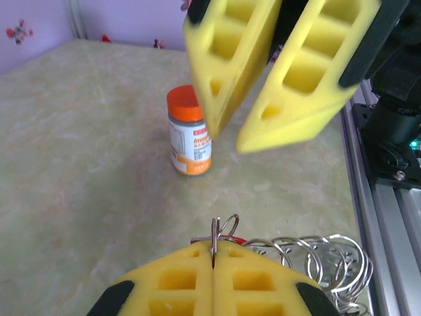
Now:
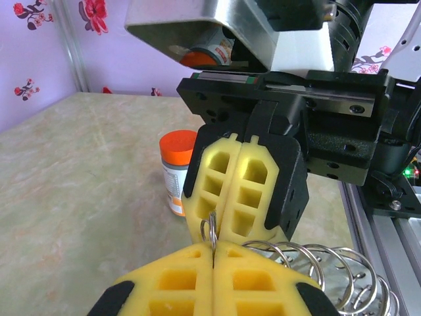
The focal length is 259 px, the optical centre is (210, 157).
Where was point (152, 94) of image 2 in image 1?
[155, 46]
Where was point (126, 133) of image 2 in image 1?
[128, 86]
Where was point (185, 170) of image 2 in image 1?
[192, 128]
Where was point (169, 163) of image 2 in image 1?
[176, 119]
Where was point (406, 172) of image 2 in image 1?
[413, 143]
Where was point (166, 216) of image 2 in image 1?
[170, 173]
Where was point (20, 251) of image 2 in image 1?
[23, 199]
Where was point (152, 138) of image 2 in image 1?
[154, 93]
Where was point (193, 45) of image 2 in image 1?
moved
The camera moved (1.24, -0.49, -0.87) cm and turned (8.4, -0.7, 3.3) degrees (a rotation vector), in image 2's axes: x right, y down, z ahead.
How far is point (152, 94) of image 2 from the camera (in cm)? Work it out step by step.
Match in image 1: (155, 46)
Lens distortion: small
Corrected for the turn = (155, 46) rotated by (-8.4, 0.7, -3.3) degrees = (156, 92)
Disparity in x = 156 - 152 = 4 px, too small to triangulate
Estimated depth ≈ 80.4 cm
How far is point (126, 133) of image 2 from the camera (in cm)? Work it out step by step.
Match in image 1: (128, 86)
Lens distortion: small
Corrected for the turn = (128, 86) rotated by (-8.4, 0.7, -3.3) degrees = (131, 130)
Disparity in x = 131 - 126 = 5 px, too small to triangulate
Estimated depth ≈ 55.9 cm
